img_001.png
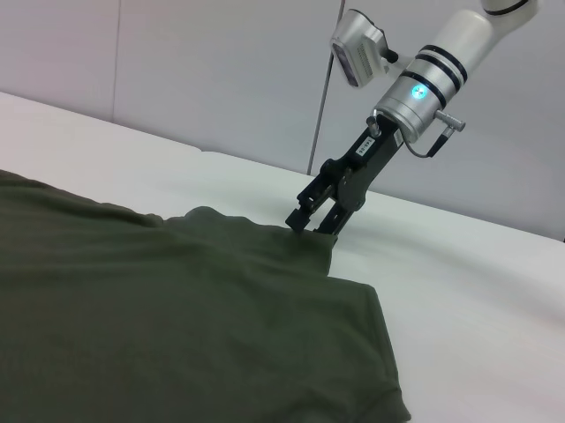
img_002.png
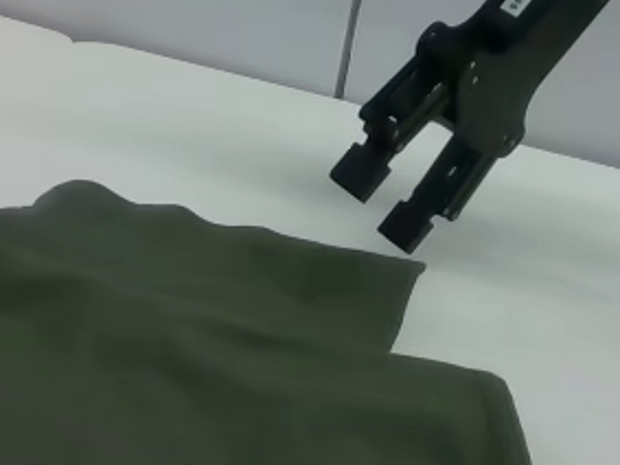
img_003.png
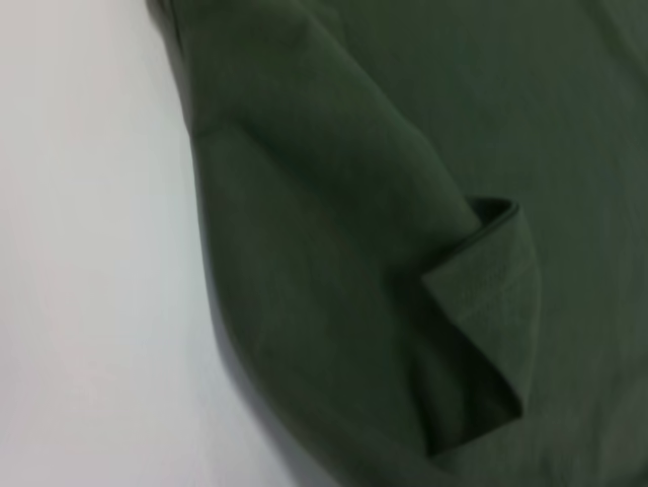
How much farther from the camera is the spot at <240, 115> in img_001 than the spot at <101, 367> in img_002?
40.4 centimetres

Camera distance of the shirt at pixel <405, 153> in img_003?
20.7 centimetres

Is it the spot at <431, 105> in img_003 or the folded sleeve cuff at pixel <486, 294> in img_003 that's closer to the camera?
the folded sleeve cuff at pixel <486, 294> in img_003

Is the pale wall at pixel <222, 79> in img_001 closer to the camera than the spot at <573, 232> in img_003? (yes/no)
no

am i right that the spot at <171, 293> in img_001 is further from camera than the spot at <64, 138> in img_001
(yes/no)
no

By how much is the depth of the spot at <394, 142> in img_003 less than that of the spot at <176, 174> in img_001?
52.9 centimetres

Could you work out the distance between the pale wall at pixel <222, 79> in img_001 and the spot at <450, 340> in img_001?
56.9 centimetres

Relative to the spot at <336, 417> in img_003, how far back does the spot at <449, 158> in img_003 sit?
7.3 centimetres

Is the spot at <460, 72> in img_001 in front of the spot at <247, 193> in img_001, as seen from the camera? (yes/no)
yes

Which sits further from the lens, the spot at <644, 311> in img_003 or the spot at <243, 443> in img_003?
the spot at <644, 311> in img_003

